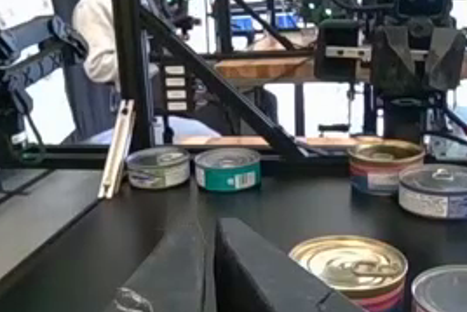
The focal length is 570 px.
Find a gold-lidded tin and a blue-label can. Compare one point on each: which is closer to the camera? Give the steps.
Gold-lidded tin: pixel (382, 157), depth ≈ 67.7 cm
Blue-label can: pixel (439, 187), depth ≈ 59.6 cm
Compare the depths: 59.6 < 67.7
Closer: blue-label can
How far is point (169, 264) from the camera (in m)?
0.085
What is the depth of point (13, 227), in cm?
310.2
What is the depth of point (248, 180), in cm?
72.6
